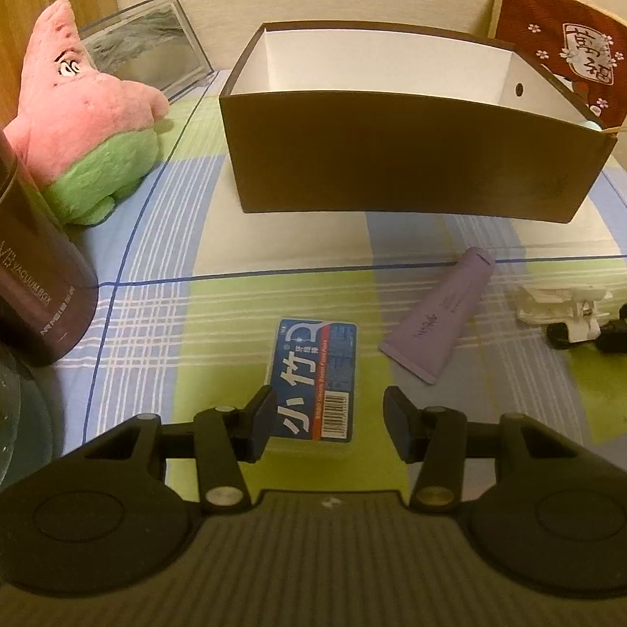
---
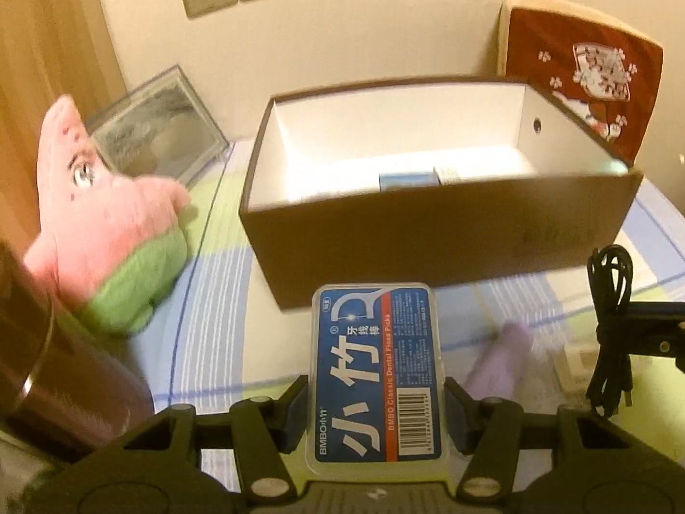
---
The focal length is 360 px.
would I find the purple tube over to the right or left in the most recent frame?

right

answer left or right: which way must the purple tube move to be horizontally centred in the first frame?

left

